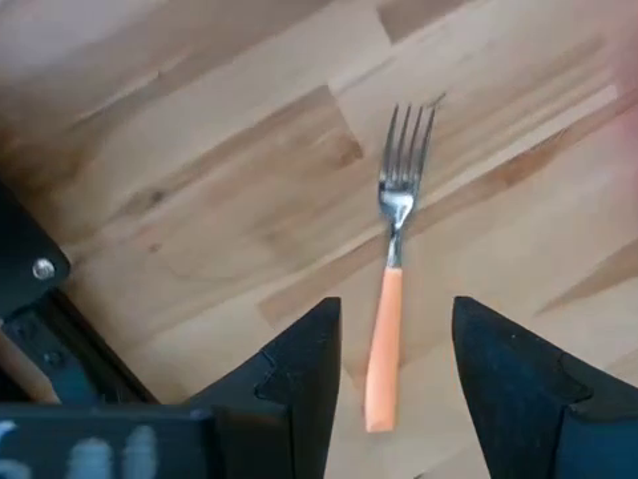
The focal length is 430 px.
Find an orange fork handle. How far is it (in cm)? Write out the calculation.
Position in the image: (386, 349)
Endpoints: (368, 431), (415, 107)
Size in the image = √((415 - 368)² + (431 - 107)²) = 327 px
Physical size ≈ 20.5 cm
Depth = focal length × physical size / size in the image = 430 × 20.5 / 327 = 27.0 cm
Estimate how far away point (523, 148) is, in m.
0.26
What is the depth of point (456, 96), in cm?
23.9
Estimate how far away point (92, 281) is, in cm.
23.4
